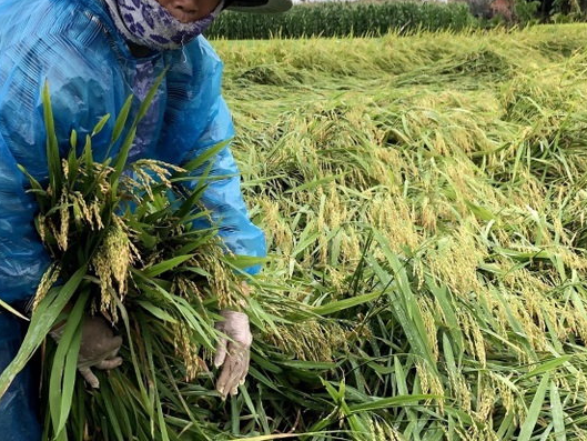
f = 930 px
What's the depth of the white glove located at (232, 351) in this frame? Tell me briefly.
Answer:
The depth of the white glove located at (232, 351) is 5.6 feet.
